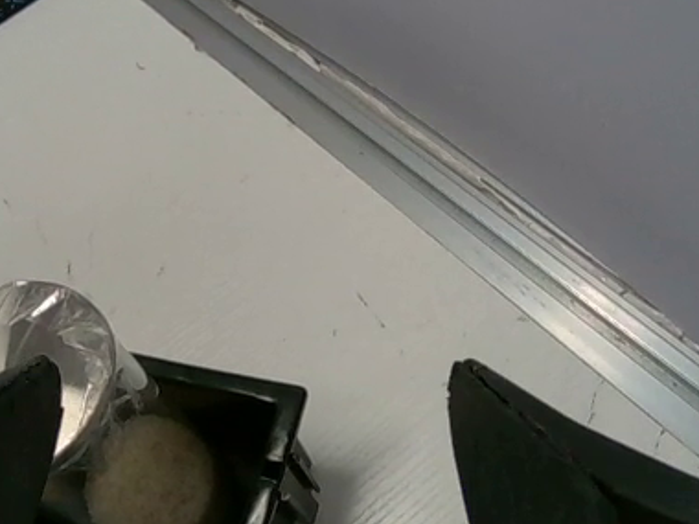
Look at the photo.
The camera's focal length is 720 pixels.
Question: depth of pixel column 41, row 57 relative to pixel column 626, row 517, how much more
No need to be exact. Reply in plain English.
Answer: It's 455 mm deeper.

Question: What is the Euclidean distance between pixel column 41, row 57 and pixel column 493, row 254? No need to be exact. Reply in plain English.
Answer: It's about 368 mm.

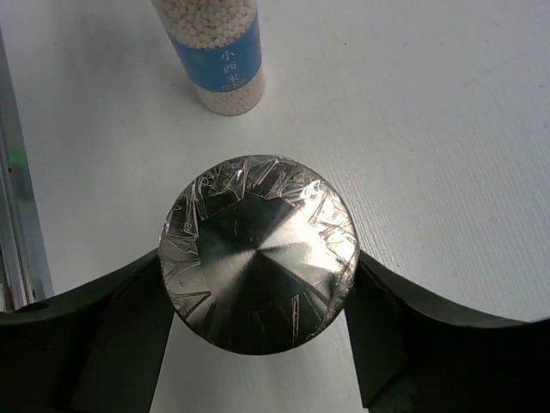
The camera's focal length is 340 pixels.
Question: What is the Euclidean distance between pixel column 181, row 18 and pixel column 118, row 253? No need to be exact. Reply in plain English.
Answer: It's about 180 mm.

